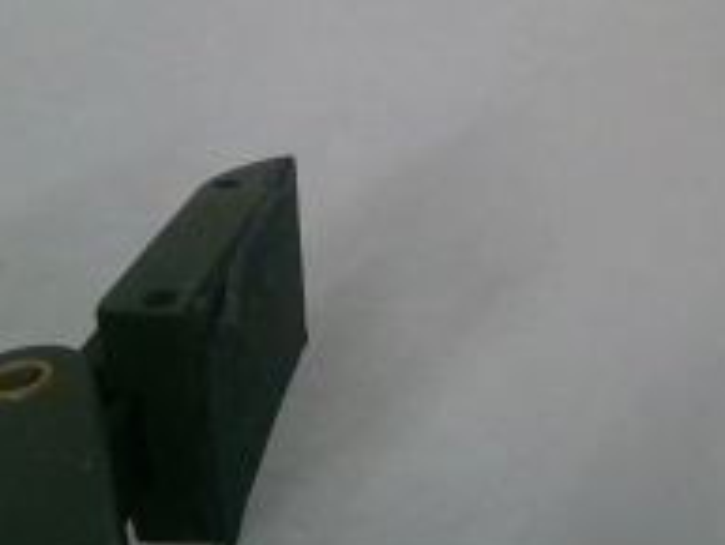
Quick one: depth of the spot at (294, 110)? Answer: 15 cm.
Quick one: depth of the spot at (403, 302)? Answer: 15 cm.
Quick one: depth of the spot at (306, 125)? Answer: 15 cm.
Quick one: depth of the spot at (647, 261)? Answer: 16 cm.
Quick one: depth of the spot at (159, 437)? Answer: 7 cm.
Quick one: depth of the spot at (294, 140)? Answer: 15 cm.
